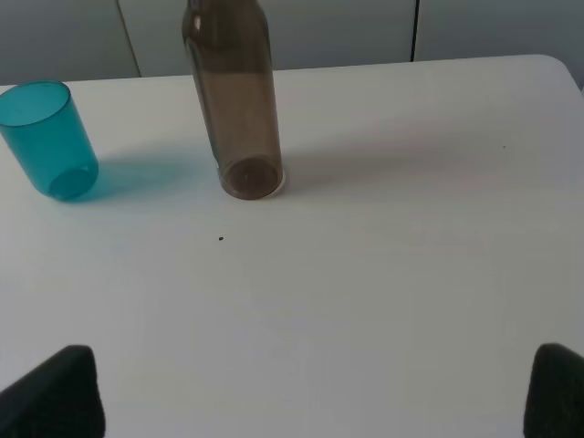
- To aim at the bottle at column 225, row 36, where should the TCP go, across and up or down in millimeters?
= 42 left, 40 up
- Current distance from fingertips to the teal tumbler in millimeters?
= 440
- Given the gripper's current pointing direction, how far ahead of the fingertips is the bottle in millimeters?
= 329
